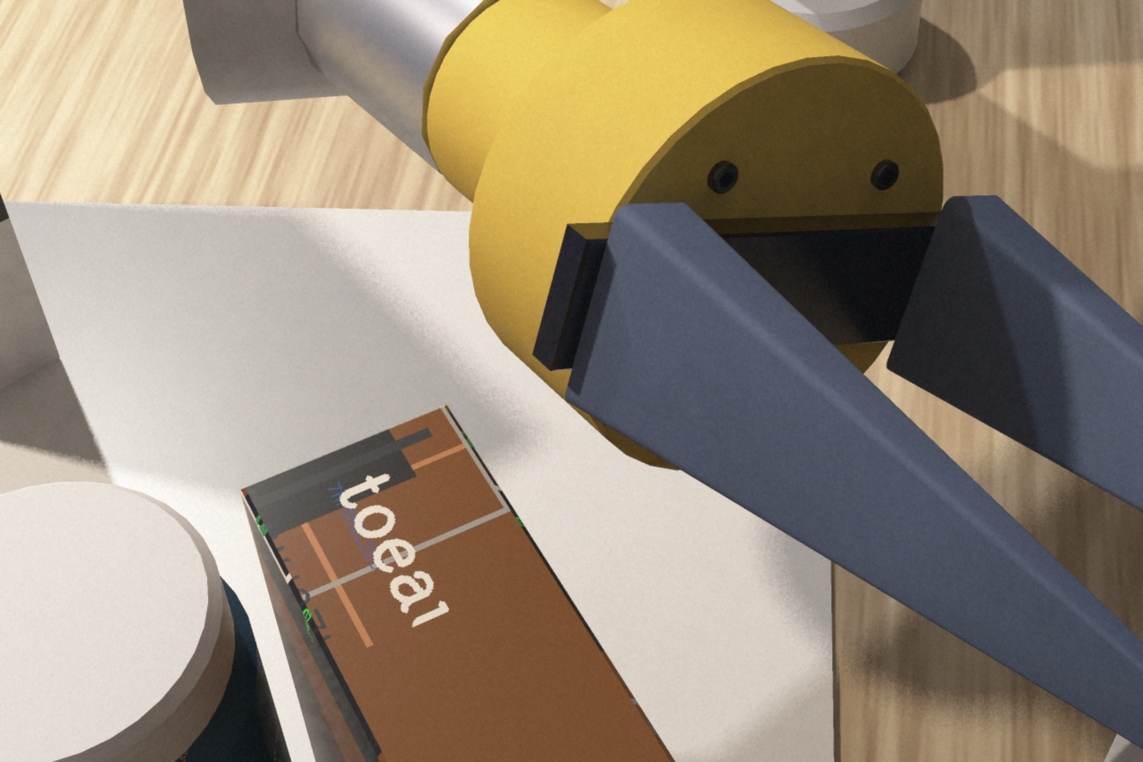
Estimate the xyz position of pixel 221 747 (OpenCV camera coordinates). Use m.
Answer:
(-0.056, 0.059, 0.303)

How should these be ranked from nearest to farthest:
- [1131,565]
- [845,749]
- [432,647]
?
[432,647], [845,749], [1131,565]

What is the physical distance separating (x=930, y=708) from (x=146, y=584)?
22.4cm

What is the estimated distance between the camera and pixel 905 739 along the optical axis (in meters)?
0.45

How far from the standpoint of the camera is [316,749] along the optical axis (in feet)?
1.13

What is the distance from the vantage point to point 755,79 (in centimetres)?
27.4

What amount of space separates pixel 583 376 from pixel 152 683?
0.273 feet

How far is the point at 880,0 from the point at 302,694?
0.34 metres

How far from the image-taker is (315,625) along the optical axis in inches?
10.81

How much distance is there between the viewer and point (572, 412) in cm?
52.2

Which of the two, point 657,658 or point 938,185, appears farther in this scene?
point 657,658

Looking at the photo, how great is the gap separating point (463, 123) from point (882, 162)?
0.07 meters

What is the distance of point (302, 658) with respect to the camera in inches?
11.94

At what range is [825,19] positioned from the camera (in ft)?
1.91

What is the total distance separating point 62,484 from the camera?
317 mm

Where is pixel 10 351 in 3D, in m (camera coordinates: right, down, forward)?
(-0.158, -0.008, 0.529)

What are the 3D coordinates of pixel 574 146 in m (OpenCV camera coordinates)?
(0.000, -0.035, 0.281)

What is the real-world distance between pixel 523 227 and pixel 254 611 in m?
0.22

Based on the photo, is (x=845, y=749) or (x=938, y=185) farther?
(x=845, y=749)

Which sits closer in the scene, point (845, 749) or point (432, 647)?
point (432, 647)

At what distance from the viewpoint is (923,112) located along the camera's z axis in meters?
0.30

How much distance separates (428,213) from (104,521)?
0.914ft

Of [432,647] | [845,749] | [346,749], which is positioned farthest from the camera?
[845,749]
